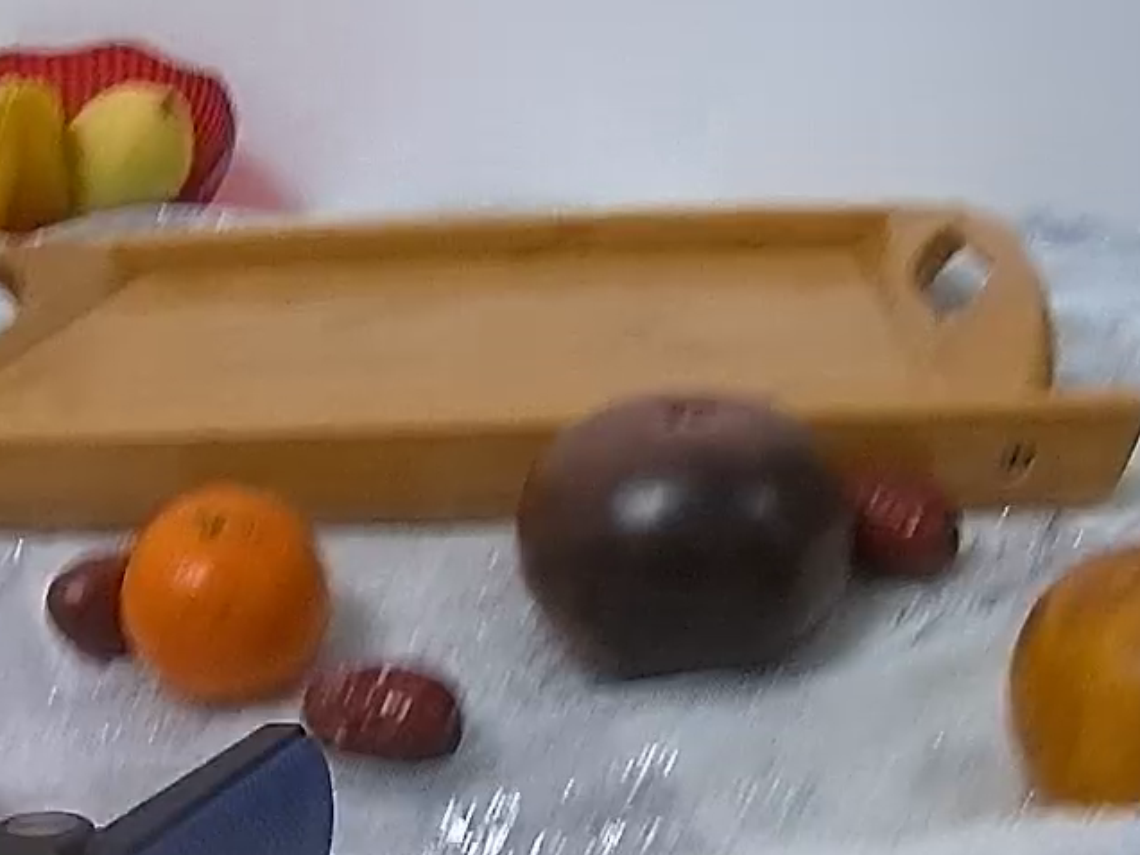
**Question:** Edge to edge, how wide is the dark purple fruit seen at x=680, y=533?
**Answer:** 6.2cm

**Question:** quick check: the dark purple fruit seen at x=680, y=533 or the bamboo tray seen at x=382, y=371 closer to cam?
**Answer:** the dark purple fruit

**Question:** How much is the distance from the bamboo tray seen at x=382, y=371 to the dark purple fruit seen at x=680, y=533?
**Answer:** 18.9cm

